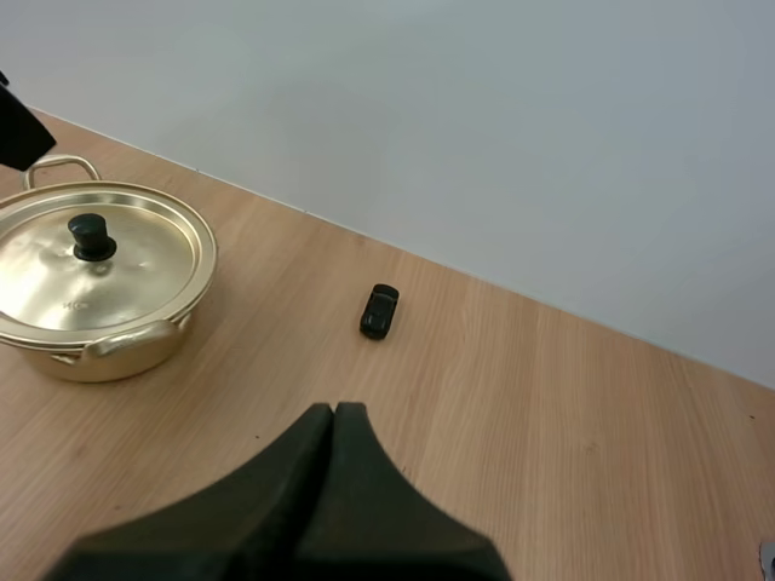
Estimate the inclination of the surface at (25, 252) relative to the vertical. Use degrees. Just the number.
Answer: 81
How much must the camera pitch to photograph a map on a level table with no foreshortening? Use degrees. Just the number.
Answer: 46
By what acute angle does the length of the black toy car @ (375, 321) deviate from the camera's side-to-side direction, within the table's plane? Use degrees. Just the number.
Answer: 76
